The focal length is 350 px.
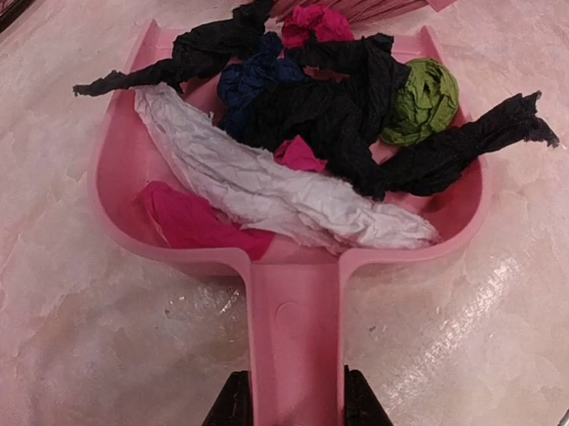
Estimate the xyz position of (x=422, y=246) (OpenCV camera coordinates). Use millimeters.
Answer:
(44, 11, 107)

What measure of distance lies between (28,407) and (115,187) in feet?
0.371

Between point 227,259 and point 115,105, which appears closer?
point 227,259

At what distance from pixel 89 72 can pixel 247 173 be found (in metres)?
0.126

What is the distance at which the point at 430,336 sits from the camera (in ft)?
0.392

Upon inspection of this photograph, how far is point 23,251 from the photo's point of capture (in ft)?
0.445

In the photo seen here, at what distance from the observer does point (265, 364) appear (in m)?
0.084

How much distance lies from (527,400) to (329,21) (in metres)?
0.179

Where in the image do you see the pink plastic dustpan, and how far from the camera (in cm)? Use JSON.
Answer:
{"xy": [295, 312], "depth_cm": 9.1}

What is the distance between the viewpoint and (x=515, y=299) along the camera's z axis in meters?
0.121

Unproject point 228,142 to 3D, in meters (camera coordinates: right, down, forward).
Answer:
(-0.018, -0.023, 0.113)

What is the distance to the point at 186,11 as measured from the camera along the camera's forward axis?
173mm

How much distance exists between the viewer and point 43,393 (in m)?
0.116

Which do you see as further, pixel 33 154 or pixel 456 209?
pixel 33 154

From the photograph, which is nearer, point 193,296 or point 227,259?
point 227,259

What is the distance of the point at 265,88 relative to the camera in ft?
0.411

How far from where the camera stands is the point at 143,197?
0.403 ft

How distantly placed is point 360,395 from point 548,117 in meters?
0.169
